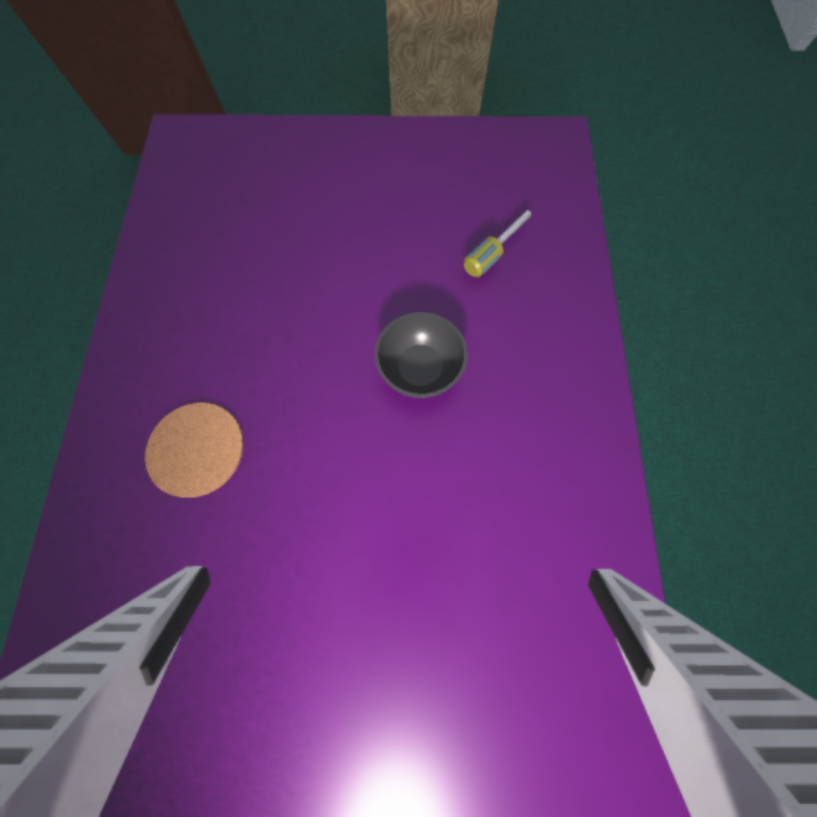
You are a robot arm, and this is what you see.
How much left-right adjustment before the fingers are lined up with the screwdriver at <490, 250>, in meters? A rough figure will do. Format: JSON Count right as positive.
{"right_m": 0.09}
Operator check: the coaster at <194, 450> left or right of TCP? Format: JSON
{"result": "left"}
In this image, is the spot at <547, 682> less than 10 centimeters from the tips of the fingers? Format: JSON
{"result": false}
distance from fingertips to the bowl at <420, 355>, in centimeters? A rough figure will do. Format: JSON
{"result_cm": 29}
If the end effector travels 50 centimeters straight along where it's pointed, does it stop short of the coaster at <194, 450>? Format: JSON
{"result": false}
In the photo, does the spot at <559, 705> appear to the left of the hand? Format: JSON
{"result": false}
